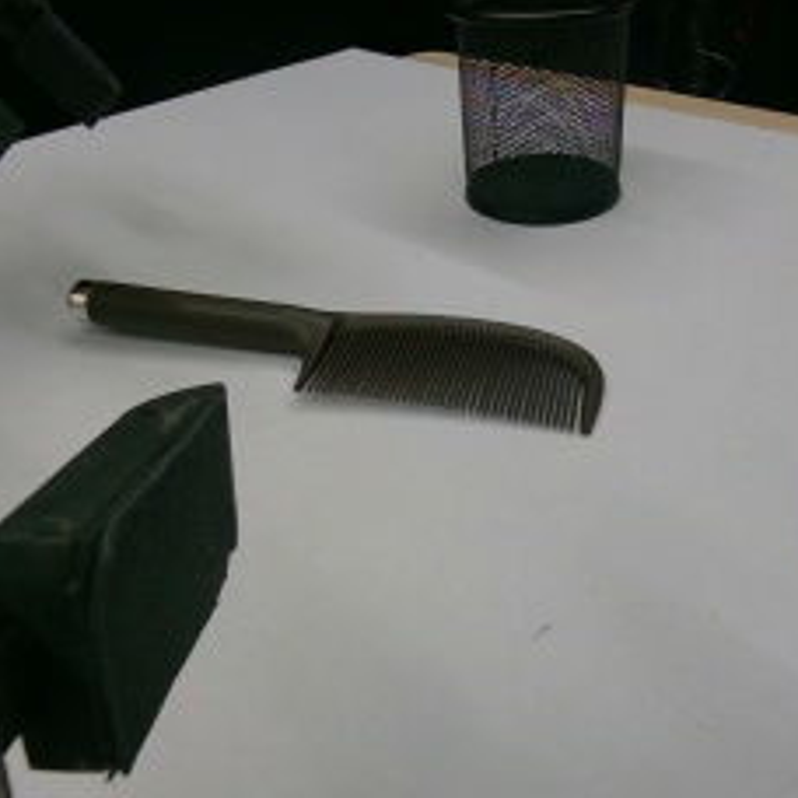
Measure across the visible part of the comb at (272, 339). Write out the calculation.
Physical size ≈ 21.1 cm
Endpoints: (80, 312), (603, 388)
Apparent size = √((603 − 80)² + (388 − 312)²) = 528 px
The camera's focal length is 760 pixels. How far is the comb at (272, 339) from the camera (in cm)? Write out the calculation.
Depth = focal length × physical size / apparent size = 760 × 21.1 / 528 = 30.4 cm
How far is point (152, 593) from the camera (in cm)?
7.4
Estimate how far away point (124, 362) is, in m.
0.303
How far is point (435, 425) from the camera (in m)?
0.259
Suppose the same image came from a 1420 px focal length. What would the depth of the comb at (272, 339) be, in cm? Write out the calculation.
Depth = focal length × physical size / apparent size = 1420 × 21.1 / 528 = 56.7 cm
